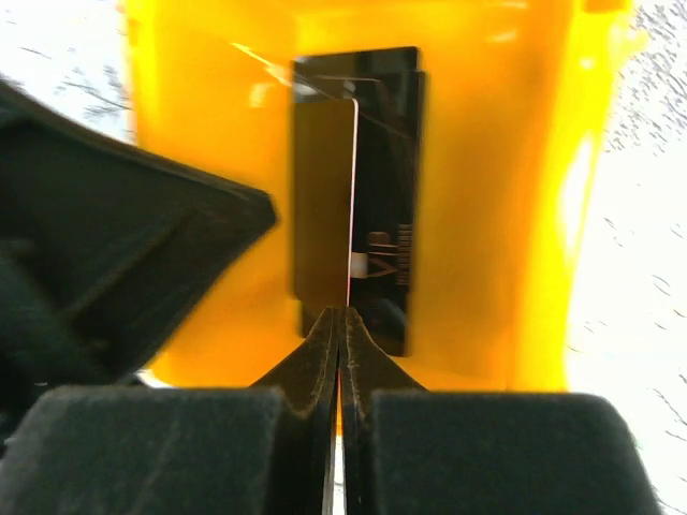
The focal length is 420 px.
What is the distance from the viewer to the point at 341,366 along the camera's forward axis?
93 millimetres

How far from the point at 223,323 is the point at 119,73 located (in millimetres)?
148

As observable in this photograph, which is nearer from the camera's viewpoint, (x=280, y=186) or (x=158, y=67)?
(x=158, y=67)

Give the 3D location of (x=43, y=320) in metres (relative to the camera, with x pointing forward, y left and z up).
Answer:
(0.084, 0.061, -0.012)

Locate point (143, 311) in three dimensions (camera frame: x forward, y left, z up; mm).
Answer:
(113, 54, -14)

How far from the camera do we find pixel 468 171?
15.8 cm

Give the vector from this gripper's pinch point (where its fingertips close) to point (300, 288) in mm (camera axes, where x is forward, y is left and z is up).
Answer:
(36, 18, 8)

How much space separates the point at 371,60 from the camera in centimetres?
15.8

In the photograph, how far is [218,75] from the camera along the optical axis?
137mm

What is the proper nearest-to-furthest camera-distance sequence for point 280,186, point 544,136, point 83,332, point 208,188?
point 83,332 < point 208,188 < point 544,136 < point 280,186

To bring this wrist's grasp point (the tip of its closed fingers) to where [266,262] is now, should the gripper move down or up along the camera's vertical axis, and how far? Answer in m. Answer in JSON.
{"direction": "up", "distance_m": 0.020}

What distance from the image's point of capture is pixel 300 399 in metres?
0.07

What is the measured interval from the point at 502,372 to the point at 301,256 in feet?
0.32

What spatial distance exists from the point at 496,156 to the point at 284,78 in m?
0.09

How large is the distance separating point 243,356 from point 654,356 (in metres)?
0.16

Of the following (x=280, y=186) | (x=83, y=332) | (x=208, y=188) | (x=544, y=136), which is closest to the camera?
(x=83, y=332)

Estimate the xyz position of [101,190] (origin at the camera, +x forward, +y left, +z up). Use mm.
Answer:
(101, 59, 17)

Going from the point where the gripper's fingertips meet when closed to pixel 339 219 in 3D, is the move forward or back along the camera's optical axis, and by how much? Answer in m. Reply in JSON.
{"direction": "forward", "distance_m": 0.023}

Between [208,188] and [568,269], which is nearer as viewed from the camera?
[208,188]

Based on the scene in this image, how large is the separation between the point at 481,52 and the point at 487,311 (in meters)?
0.10

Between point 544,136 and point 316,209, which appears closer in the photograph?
point 544,136

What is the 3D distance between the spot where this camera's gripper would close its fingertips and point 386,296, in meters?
0.03

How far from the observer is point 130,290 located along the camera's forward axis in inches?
4.33

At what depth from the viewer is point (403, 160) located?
162mm

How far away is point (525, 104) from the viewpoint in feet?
0.48

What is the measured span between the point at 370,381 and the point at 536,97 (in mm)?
119

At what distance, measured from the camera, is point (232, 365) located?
0.16 m
